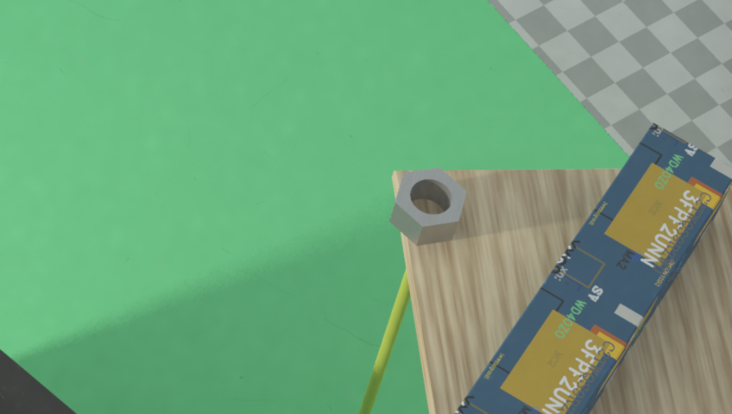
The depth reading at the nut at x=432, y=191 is 4 ft.
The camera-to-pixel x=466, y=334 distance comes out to 4 ft.
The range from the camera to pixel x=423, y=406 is 5 ft.
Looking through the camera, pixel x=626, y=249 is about 4 ft away.
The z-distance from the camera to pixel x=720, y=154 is 8 ft.
